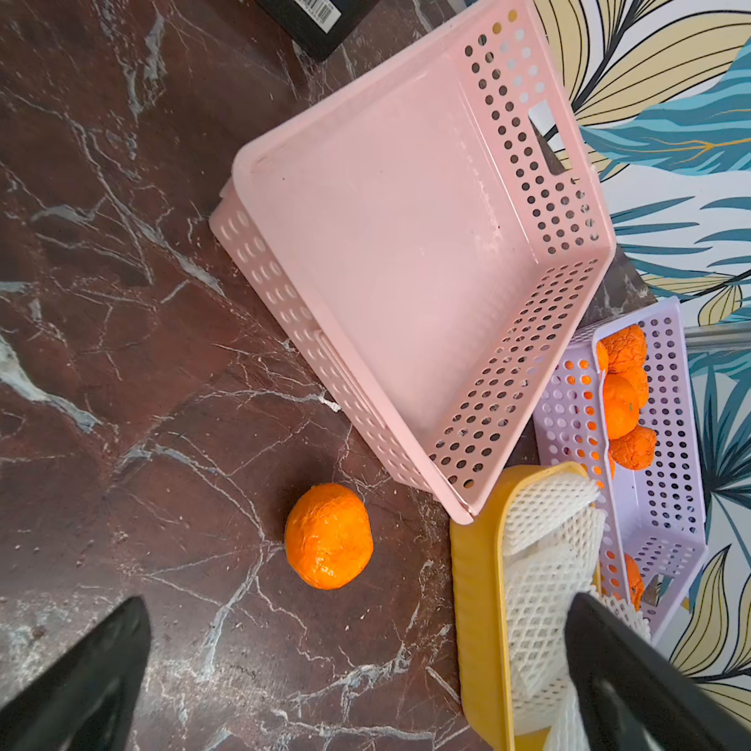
Distance and direction, both horizontal and vertical, from the gripper's aim to the pink basket at pixel x=422, y=256? Reply in plain English.
The alignment correction needed for the pink basket at pixel x=422, y=256 in the end effector's frame is 6.1 centimeters right and 0.4 centimeters up.
How far laterally do the gripper fingers have to travel to be aligned with the yellow tray at pixel x=477, y=538? Reply in plain English.
Taken left-right from the claw, the yellow tray at pixel x=477, y=538 is located 10.2 centimeters right.
Along the approach axis only, how far from the fingertips to the pink basket at pixel x=422, y=256? Reply in plain English.
Projected onto the approach axis, the distance from the fingertips to the pink basket at pixel x=422, y=256 comes to 32.5 centimeters.
Along the line the hand is pointing, how far ahead of the fingertips does the yellow tray at pixel x=477, y=538 lie? Reply in plain English.
Measured along the approach axis, the fingertips are short of the yellow tray at pixel x=477, y=538 by 19.7 centimeters.
